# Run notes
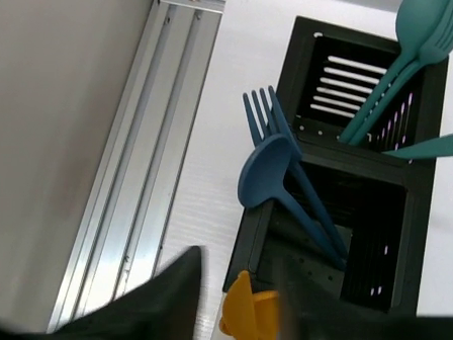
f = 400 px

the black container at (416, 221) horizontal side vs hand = right
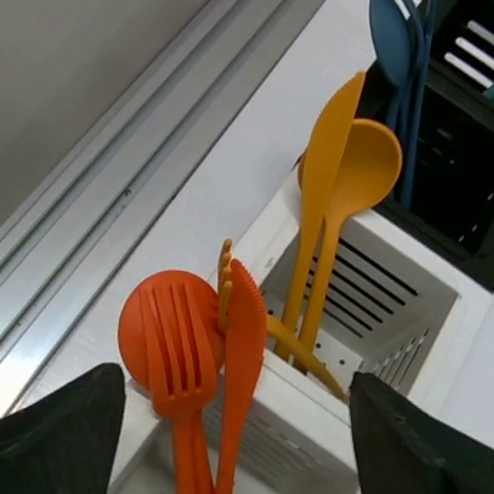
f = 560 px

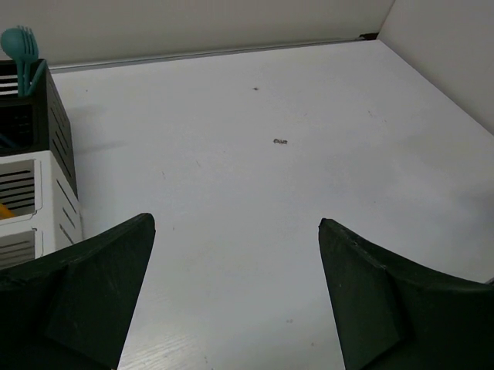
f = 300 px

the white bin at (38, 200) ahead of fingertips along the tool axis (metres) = 0.102
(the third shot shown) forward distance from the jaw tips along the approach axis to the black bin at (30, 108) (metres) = 0.240
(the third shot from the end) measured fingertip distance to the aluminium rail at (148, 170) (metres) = 0.259
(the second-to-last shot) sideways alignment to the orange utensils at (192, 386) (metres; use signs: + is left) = 0.015
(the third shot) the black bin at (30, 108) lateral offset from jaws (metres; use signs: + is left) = 0.275
